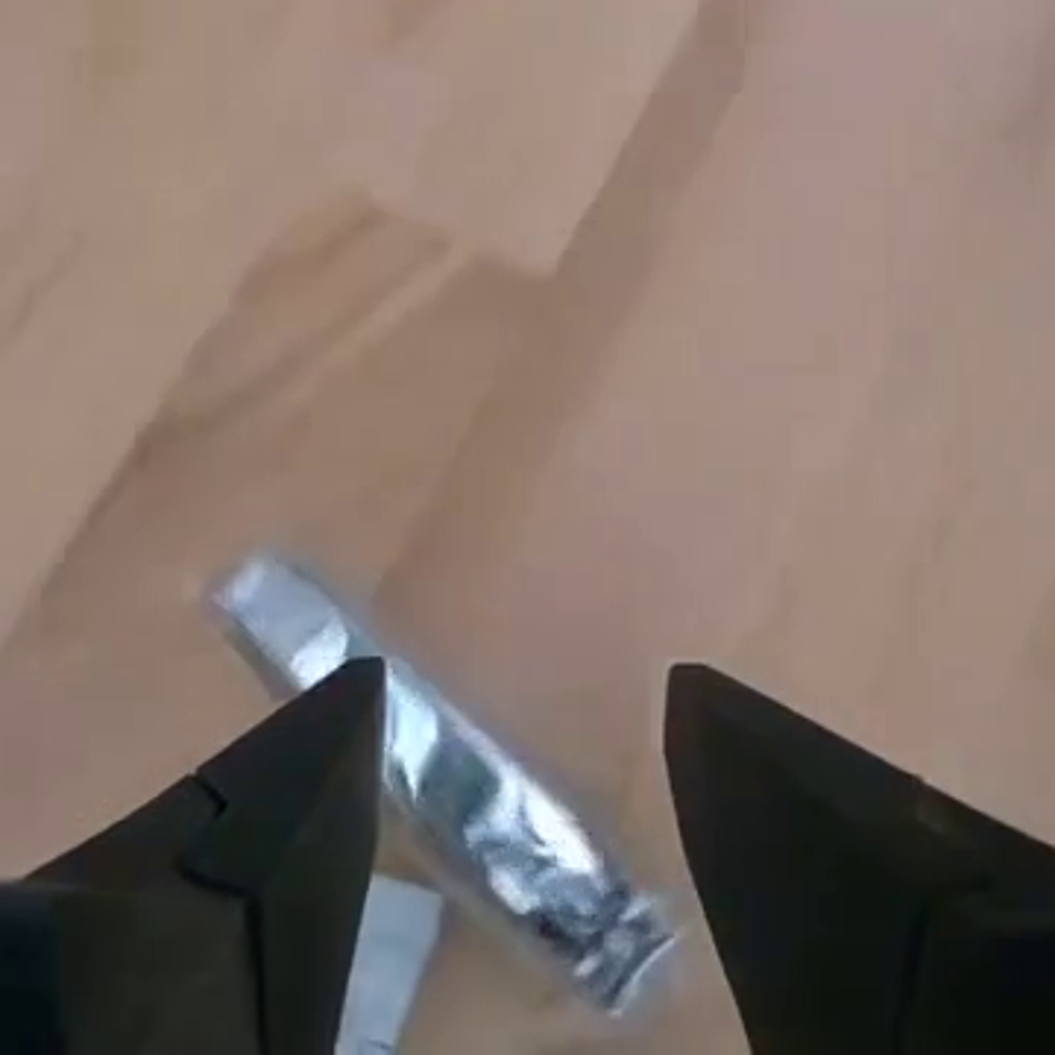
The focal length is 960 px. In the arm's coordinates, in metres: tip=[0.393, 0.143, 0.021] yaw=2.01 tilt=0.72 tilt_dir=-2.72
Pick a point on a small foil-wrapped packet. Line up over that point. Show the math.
Small foil-wrapped packet: at (435, 778)
Where the gripper would land: (523, 737)
Offset right in the picture ≈ -0.013 m
Offset up in the picture ≈ -0.007 m
Picture right, in the arm's axes = (cos(yaw), sin(yaw)) = (cos(2.01), sin(2.01)) = (-0.425, 0.905)
Picture up, in the arm's axes = (-sin(yaw), cos(yaw)) = (-0.905, -0.425)
Move = offset right * picture right + offset up * picture up = -0.013 * (-0.425, 0.905) + (-0.007) * (-0.905, -0.425) = (0.012, -0.009) m
Target = tip + move = (0.393, 0.143) + (0.012, -0.009) = (0.405, 0.134) m
Length of the move = sqrt(0.012^2 + (-0.009)^2) = 0.015 m
Lined up to begin with (within 0.02 m)? 0.015 < 0.02, so yes
